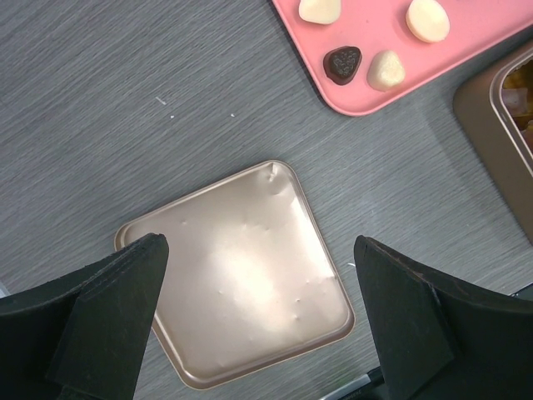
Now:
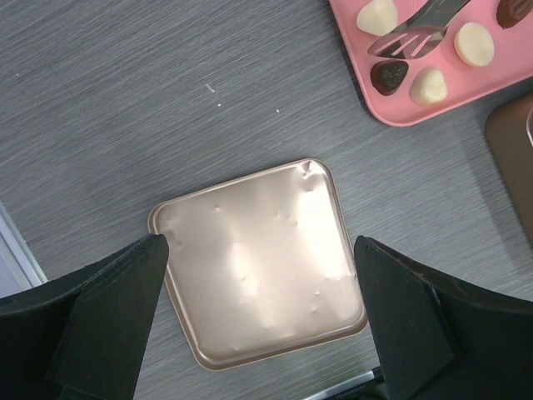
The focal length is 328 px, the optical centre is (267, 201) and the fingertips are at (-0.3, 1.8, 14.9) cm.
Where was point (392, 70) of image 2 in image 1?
[343, 57]
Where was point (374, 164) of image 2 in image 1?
[340, 158]
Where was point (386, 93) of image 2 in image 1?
[342, 83]
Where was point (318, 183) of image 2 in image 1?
[284, 185]
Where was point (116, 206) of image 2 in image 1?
[82, 232]
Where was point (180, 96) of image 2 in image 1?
[131, 112]
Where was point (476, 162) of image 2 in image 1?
[449, 143]
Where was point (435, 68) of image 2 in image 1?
[389, 50]
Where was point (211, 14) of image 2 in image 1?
[151, 25]
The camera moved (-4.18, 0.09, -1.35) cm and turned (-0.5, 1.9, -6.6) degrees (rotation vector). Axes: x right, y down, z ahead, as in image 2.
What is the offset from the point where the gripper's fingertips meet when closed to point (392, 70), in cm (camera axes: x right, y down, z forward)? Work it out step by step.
Match in image 1: (343, 57)
Lens distortion: small
Without the rotation = (343, 57) rotated by (0.5, -1.9, 6.6) degrees = (348, 64)
Parallax in x = 348 - 392 = -44 px
Pixels from centre = 348 - 267 = 81 px
Depth = (focal length * move right - pixels from centre * move ahead) / parallax = (328 * (-4.18) - 81 * (-1.35)) / (-44) = (-1371.04 - (-109.35)) / (-44) = -1261.69 / (-44) = 28.7 cm
Right of the camera ~ 11.0 cm
Down from the camera ~ -11.6 cm
From the fingertips = (right, down, depth) - fingertips = (11.0, -11.6, 28.7) - (-0.3, 1.8, 14.9) = (11.3, -13.4, 13.8) cm
Between the fingers? no
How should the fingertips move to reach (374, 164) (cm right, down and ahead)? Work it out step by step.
Match in image 1: (340, 158)
Lens distortion: small
Without the rotation = (340, 158) rotated by (0.5, -1.9, 6.6) degrees = (333, 163)
Parallax in x = 333 - 374 = -41 px
Pixels from centre = 333 - 267 = 66 px
Depth = (focal length * move right - pixels from centre * move ahead) / parallax = (328 * (-4.18) - 66 * (-1.35)) / (-41) = (-1371.04 - (-89.1)) / (-41) = -1281.94 / (-41) = 31.3 cm
Right of the camera = (x - centre x) * depth / focal length = (374 - 267) * 31.3 / 328 = 10.2 cm
Down from the camera = (y - centre y) * depth / focal length = (164 - 201) * 31.3 / 328 = -3.5 cm
From the fingertips = (right, down, depth) - fingertips = (10.2, -3.5, 31.3) - (-0.3, 1.8, 14.9) = (10.5, -5.3, 16.4) cm
Between the fingers? no
